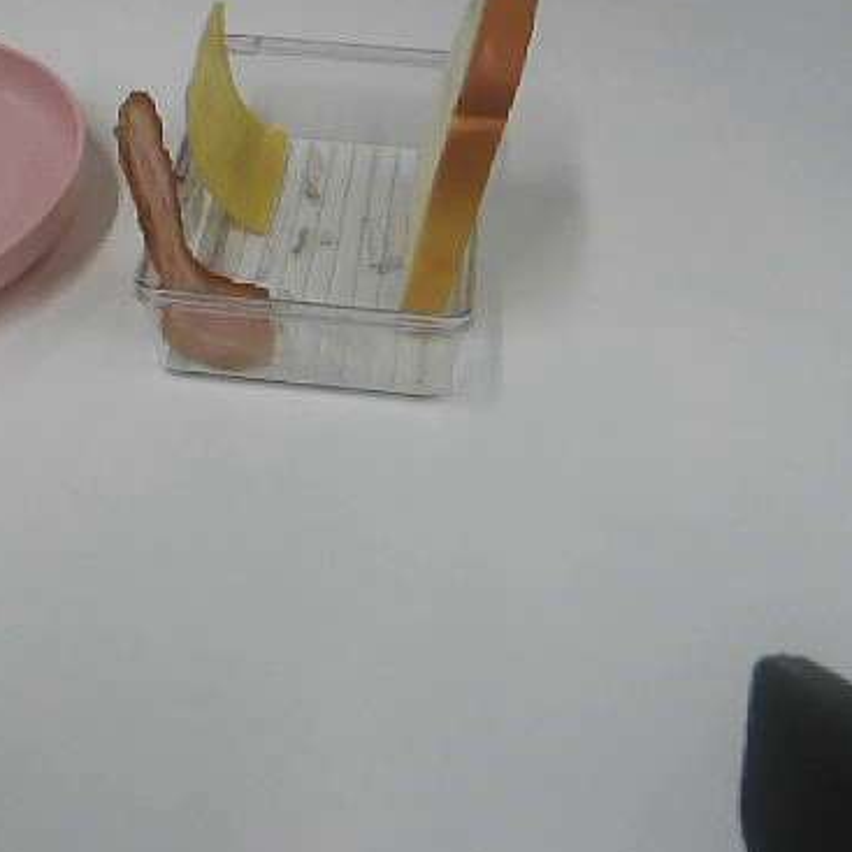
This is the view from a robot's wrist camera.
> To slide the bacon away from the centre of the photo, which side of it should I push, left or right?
right
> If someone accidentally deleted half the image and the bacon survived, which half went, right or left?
right
